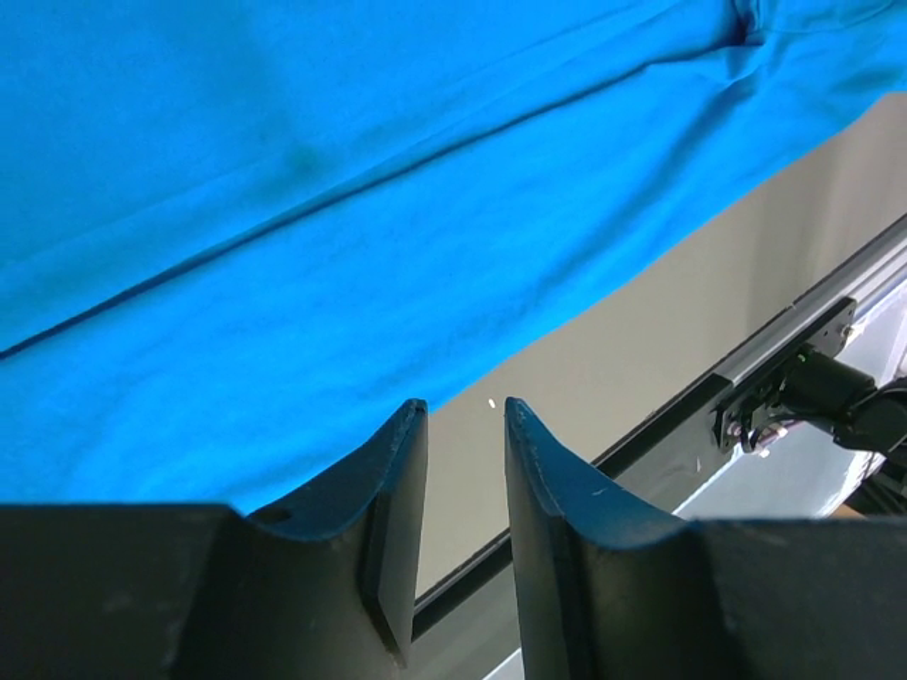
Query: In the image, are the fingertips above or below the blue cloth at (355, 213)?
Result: In the image, the fingertips are below the blue cloth at (355, 213).
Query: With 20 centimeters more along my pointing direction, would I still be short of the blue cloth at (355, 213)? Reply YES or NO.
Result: NO.
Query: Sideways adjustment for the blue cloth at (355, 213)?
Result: Best guess: 4 centimeters to the left.
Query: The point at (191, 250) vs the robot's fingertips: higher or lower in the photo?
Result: The point at (191, 250) is higher in the photo.
